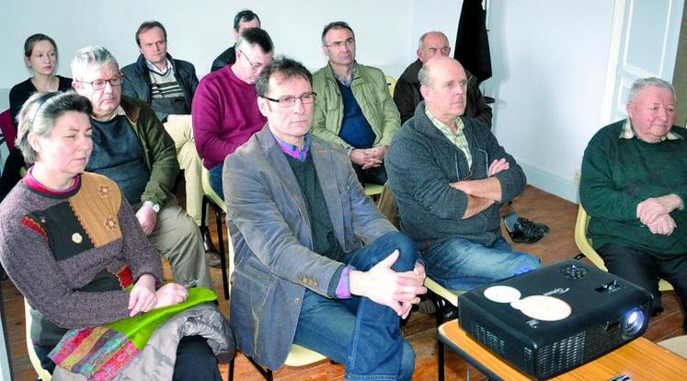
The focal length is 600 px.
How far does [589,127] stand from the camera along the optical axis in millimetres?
3986

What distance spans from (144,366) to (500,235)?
1386 mm

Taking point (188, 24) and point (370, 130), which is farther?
point (188, 24)

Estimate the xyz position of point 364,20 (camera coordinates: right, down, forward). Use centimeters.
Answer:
(18, -147, 516)

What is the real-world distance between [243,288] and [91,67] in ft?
3.57

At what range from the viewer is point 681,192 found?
91.8 inches

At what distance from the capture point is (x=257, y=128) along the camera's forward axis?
3.05 meters

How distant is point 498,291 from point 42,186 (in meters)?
1.21

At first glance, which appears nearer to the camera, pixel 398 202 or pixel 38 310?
pixel 38 310

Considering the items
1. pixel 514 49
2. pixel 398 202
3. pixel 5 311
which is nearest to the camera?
pixel 398 202

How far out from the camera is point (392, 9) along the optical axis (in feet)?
17.3

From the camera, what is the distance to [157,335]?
156 cm

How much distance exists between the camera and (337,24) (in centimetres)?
339

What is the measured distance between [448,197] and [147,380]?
3.76 feet

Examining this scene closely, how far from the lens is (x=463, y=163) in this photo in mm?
2258

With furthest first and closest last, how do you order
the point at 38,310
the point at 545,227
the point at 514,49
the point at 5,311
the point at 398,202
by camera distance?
the point at 514,49
the point at 545,227
the point at 5,311
the point at 398,202
the point at 38,310

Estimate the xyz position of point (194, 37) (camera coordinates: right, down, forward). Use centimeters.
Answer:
(-113, -116, 454)

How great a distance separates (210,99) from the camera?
2949 millimetres

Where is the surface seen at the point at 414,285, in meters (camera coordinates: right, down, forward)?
(0.19, 0.26, 1.64)

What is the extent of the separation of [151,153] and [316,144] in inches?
35.0

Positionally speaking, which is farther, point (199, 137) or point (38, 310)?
point (199, 137)

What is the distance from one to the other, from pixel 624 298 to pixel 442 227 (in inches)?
35.8

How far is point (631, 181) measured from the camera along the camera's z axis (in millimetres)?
2391
